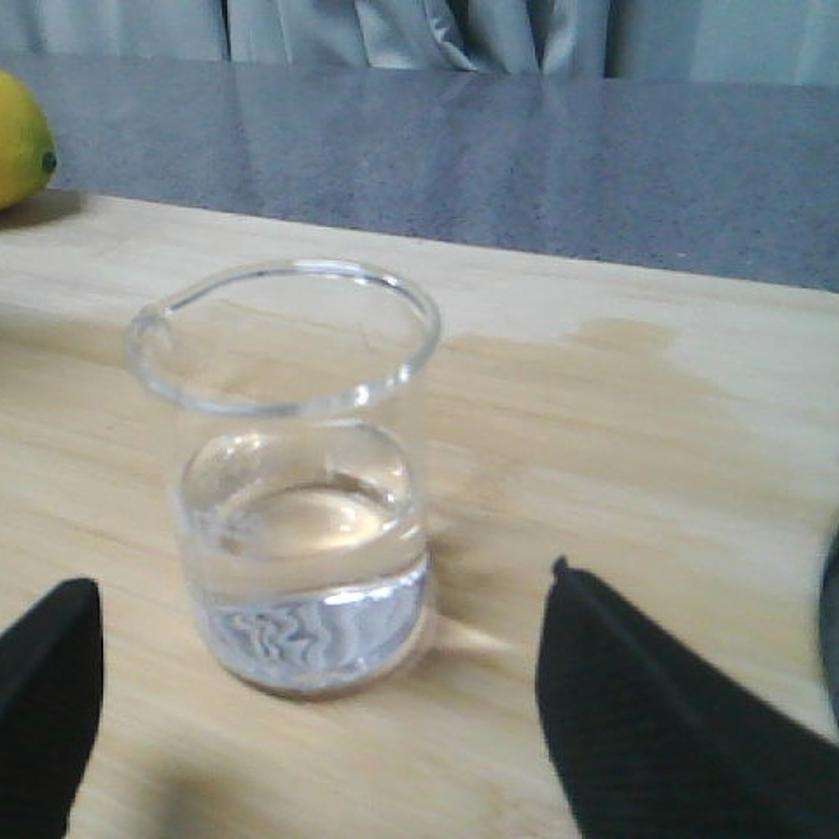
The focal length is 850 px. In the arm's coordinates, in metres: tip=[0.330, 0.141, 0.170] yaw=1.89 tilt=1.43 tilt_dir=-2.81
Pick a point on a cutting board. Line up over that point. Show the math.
Cutting board: at (644, 423)
Spot straight below the gripper: (355, 776)
Gap right in the image ~ 0.073 m
Gap up in the image ~ 0.090 m
Image right, in the arm's axes = (cos(yaw), sin(yaw)) = (cos(1.89), sin(1.89)) = (-0.314, 0.949)
Image up, in the arm's axes = (-sin(yaw), cos(yaw)) = (-0.949, -0.314)
Move = gap right * image right + gap up * image up = 0.073 * (-0.314, 0.949) + 0.090 * (-0.949, -0.314) = (-0.108, 0.041) m
New position = tip + move = (0.330, 0.141) + (-0.108, 0.041) = (0.222, 0.182) m
Length of the move = sqrt((-0.108)**2 + 0.041**2) = 0.116 m
Lined up already (within 0.02 m)? 0.116 >= 0.02, so no
